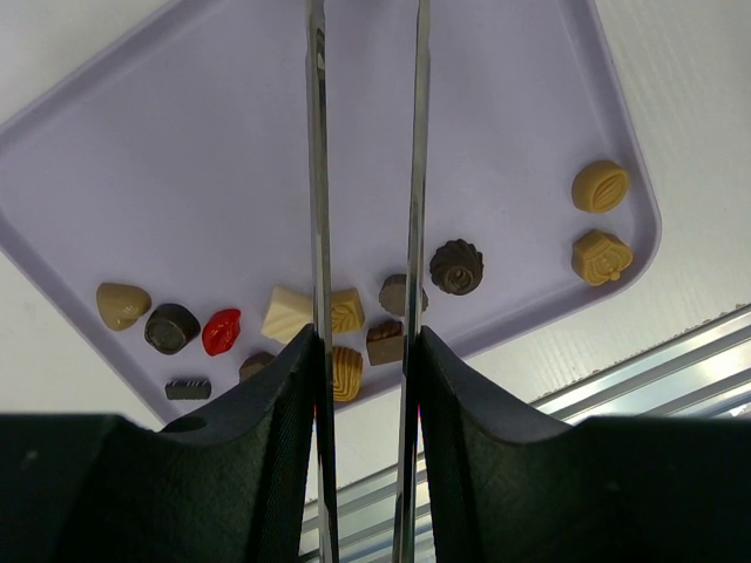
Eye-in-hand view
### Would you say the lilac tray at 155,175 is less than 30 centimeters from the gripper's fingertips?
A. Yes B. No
A

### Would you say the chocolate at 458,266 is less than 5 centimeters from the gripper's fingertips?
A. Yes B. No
B

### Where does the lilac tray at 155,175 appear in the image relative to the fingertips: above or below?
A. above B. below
A

